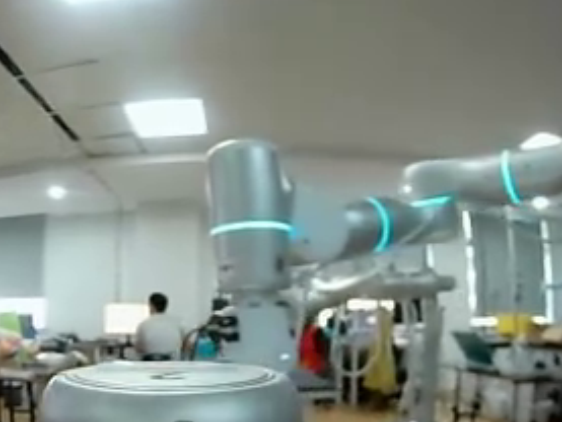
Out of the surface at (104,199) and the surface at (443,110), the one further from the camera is the surface at (104,199).
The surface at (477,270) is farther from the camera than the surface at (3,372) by 3.28 meters.
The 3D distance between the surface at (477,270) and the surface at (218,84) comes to 3.78 meters.
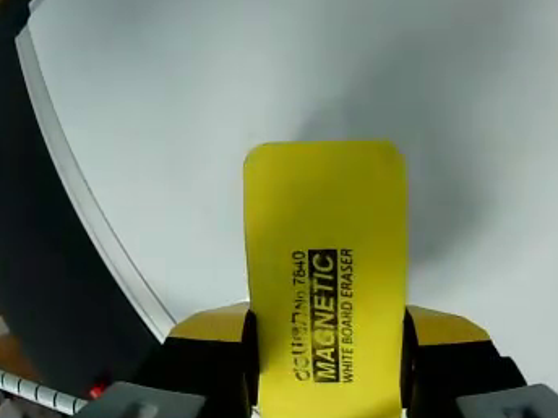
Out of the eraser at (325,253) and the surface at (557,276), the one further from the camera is the surface at (557,276).
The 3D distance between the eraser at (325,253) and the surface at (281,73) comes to 0.10 meters.
